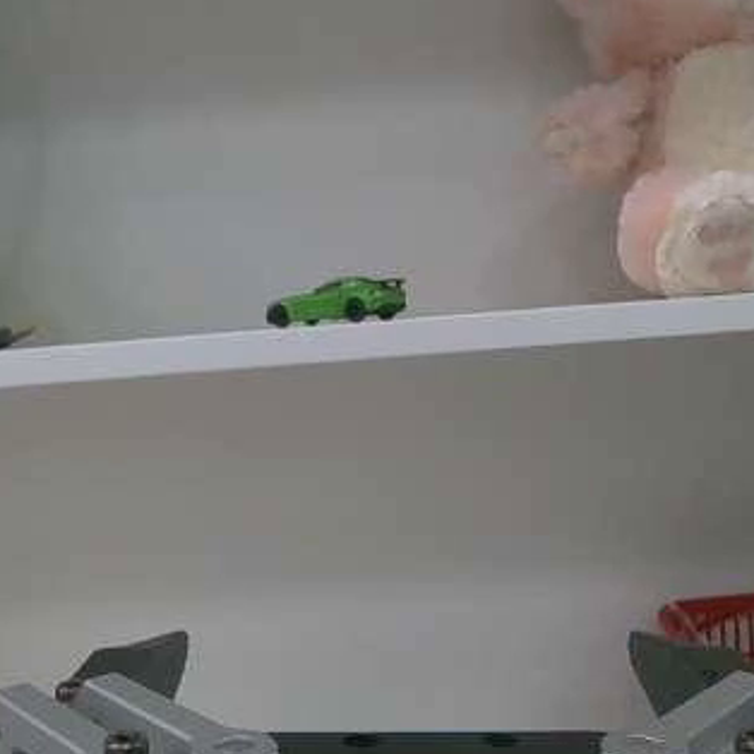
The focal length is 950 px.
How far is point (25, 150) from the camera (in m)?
0.692
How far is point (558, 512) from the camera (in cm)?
72.2
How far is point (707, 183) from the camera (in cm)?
47.3
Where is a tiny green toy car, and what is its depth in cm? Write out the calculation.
Pixel: (334, 298)
Edge pixels: (271, 307), (407, 294)
Size in the image = sqrt((407 - 271)**2 + (307 - 294)**2) = 137 px
Physical size ~ 7.8 cm
Distance from the camera = focal length * physical size / size in the image = 950 * 7.8 / 137 = 54.1 cm
